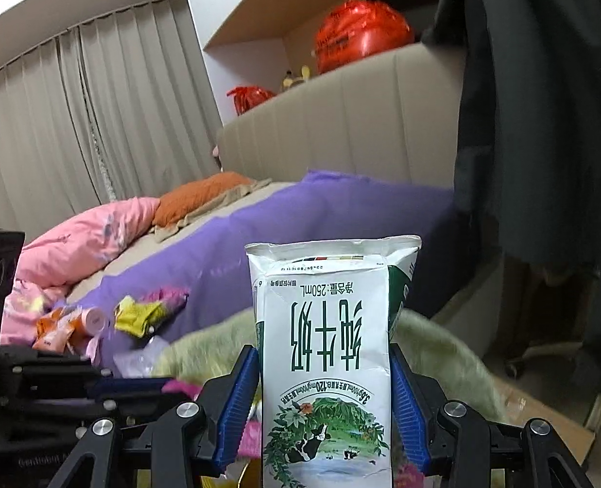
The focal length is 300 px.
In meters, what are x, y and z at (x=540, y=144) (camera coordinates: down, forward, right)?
(-0.129, 0.257, 0.279)

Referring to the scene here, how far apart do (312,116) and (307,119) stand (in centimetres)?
2.3

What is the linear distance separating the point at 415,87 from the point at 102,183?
7.189 feet

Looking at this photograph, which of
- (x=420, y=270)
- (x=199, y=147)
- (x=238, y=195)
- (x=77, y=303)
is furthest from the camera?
(x=199, y=147)

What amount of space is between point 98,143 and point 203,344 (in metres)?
2.341

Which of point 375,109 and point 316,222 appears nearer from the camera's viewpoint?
point 316,222

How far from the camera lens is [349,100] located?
735 mm

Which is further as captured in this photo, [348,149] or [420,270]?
[348,149]

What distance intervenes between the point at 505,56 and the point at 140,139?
7.768ft

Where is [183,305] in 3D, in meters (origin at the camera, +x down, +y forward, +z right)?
(0.086, 0.412, -0.173)

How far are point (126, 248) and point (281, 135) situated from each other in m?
0.707

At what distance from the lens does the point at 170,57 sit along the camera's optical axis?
1.963 meters

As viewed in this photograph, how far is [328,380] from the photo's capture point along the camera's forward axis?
102 mm

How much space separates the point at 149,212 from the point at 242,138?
21.69 inches

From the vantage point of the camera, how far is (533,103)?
24.8 centimetres

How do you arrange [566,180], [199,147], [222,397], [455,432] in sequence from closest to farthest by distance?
[455,432], [222,397], [566,180], [199,147]

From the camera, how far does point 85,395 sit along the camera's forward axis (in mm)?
127

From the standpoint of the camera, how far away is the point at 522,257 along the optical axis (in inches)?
12.08

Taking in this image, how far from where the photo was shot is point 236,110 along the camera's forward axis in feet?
5.484

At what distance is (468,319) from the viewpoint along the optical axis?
574 mm

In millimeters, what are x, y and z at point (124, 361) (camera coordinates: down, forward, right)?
(131, 291, -212)

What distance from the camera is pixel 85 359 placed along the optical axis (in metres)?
0.150

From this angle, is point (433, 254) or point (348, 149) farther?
point (348, 149)
